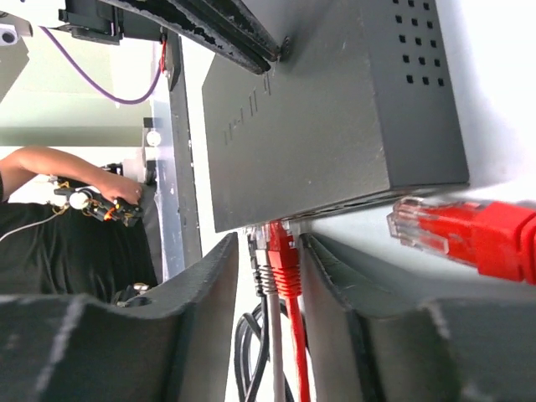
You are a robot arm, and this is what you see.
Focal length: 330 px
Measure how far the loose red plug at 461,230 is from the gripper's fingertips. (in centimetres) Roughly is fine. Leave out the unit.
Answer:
9
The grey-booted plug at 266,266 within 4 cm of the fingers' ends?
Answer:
yes
